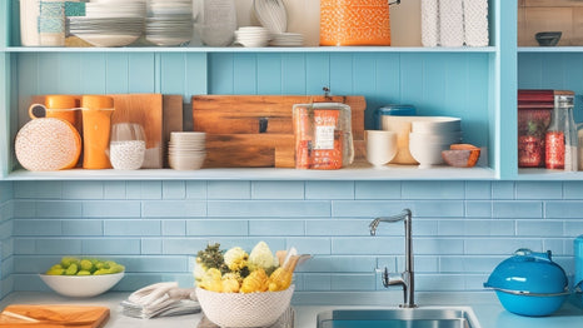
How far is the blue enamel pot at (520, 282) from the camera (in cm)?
281.2
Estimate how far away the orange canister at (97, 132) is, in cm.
300.6
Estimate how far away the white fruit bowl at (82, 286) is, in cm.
297.1
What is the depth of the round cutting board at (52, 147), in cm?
297.7
